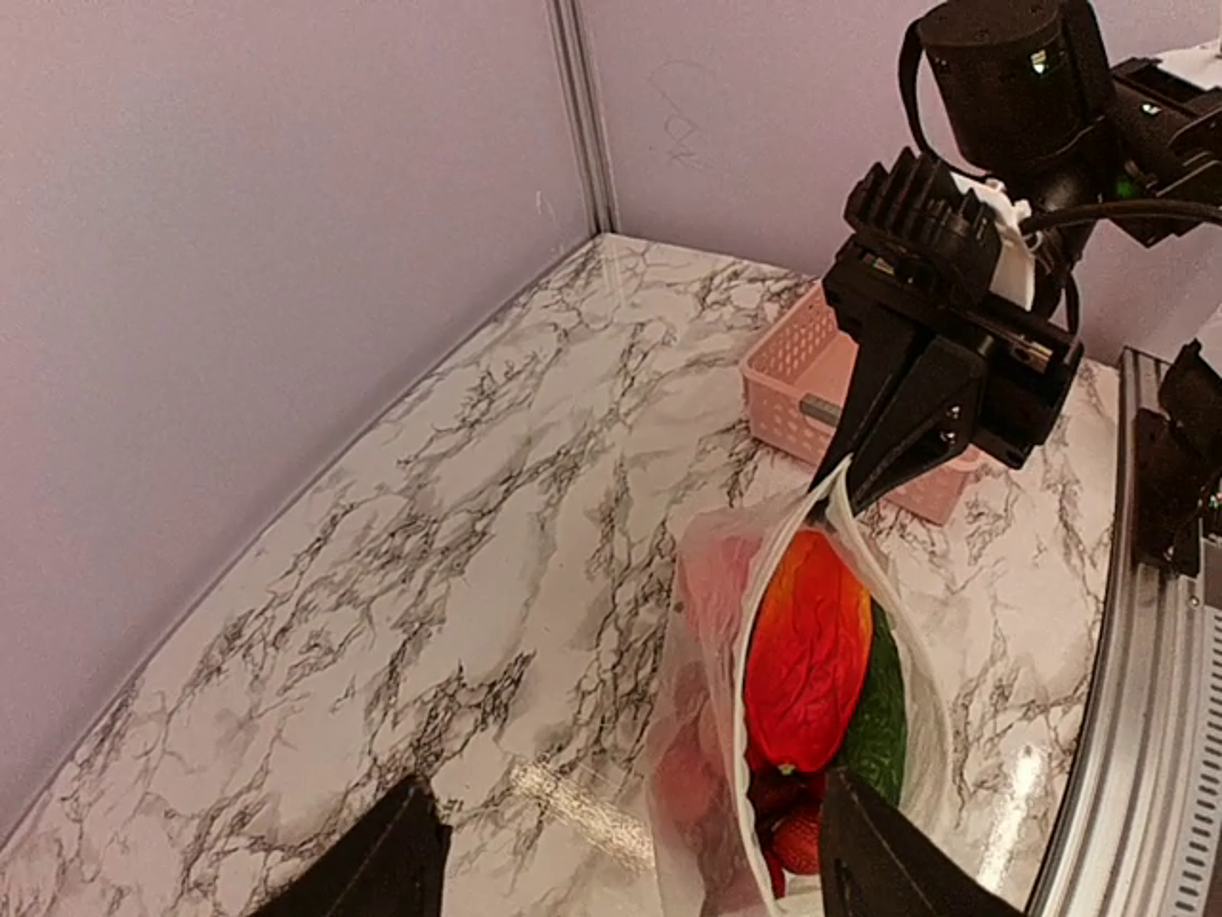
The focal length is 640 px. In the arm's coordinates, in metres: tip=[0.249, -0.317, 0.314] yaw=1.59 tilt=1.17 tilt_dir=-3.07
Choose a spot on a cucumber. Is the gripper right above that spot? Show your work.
Cucumber: pixel (871, 749)
Spot straight below the gripper: (694, 911)
Offset right in the image ≈ 0.078 m
Offset up in the image ≈ 0.048 m
Image right, in the arm's axes = (cos(yaw), sin(yaw)) = (cos(1.59), sin(1.59)) = (-0.019, 1.000)
Image up, in the arm's axes = (-sin(yaw), cos(yaw)) = (-1.000, -0.019)
Move = offset right · image right + offset up · image up = 0.078 · (-0.019, 1.000) + 0.048 · (-1.000, -0.019) = (-0.049, 0.077) m
New position = tip + move = (0.249, -0.317) + (-0.049, 0.077) = (0.200, -0.240) m
Length of the move = √((-0.049)² + 0.077²) = 0.091 m
Lined up (within 0.02 m)? 0.091 ≥ 0.02, so no
